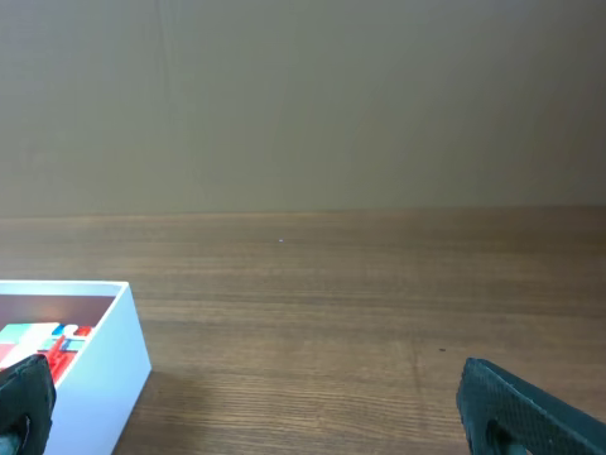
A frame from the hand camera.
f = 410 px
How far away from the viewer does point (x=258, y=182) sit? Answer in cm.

61.3 cm.

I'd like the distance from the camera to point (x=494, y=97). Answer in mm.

I'd estimate 552 mm.

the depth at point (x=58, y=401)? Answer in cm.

Roughly 20.5 cm.

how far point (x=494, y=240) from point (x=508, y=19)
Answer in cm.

I'd say 26.4 cm.

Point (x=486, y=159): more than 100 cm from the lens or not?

No.

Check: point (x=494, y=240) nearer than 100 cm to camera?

Yes.

